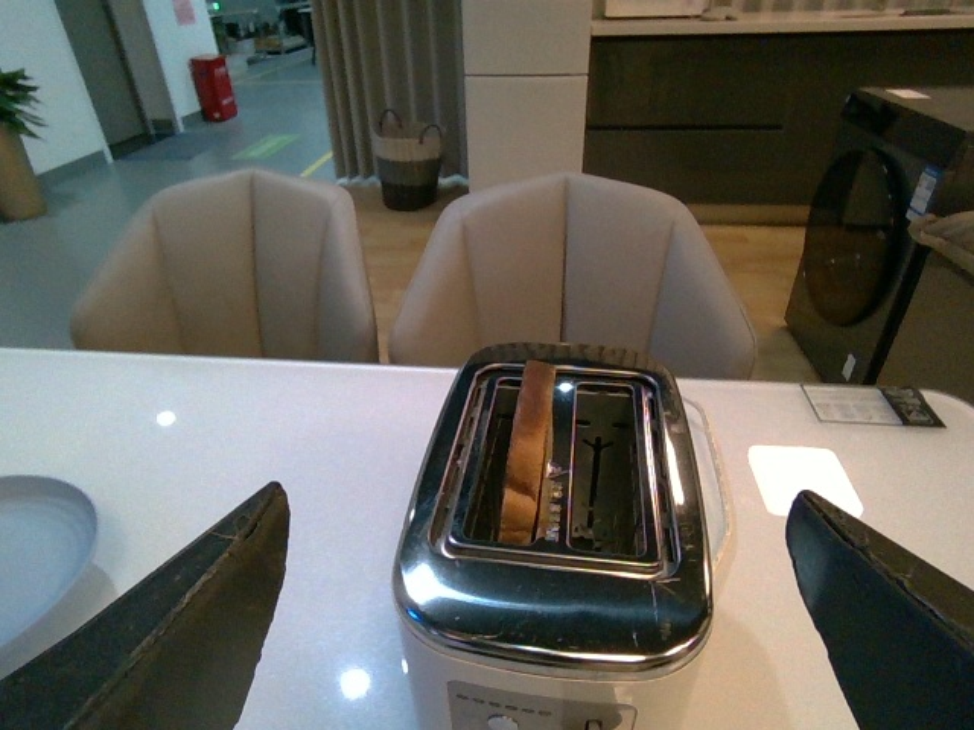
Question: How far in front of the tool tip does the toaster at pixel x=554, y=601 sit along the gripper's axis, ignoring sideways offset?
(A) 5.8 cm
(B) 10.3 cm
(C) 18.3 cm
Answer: (B) 10.3 cm

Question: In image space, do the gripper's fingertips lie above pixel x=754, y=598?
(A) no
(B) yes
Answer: (B) yes

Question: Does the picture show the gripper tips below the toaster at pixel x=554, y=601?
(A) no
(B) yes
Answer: (A) no

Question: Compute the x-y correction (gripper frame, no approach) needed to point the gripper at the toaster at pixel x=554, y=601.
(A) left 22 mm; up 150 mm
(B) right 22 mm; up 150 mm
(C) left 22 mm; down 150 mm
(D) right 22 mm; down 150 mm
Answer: (D) right 22 mm; down 150 mm

